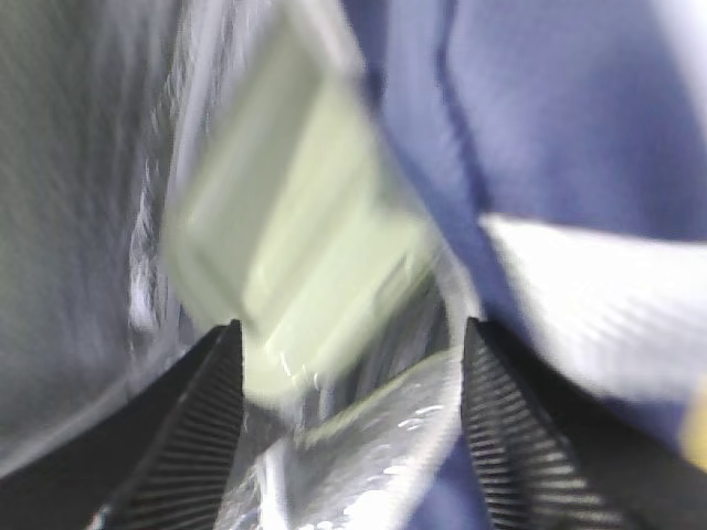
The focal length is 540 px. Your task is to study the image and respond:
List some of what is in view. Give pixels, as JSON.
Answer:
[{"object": "sage-green-lidded lunch box", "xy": [298, 254]}]

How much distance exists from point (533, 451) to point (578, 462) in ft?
0.045

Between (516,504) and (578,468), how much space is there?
27mm

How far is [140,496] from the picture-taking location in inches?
2.63

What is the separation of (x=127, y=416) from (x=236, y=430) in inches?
1.43

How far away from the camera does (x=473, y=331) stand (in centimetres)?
11.2

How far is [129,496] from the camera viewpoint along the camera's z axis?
63 mm

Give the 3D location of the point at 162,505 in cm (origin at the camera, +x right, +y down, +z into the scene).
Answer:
(-2.6, 3.6, 7.4)

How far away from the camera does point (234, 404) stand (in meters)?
0.112

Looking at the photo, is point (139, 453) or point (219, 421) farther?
point (219, 421)

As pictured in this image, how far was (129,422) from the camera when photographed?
80mm

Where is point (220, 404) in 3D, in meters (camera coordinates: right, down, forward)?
(-0.025, 0.030, 0.102)

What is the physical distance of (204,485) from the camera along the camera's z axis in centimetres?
9.5

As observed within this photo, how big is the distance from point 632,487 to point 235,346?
0.248ft

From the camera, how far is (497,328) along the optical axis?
4.41 inches

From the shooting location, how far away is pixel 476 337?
110 millimetres

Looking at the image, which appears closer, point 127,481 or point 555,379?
point 127,481

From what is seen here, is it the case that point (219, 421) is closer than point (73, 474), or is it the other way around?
point (73, 474)
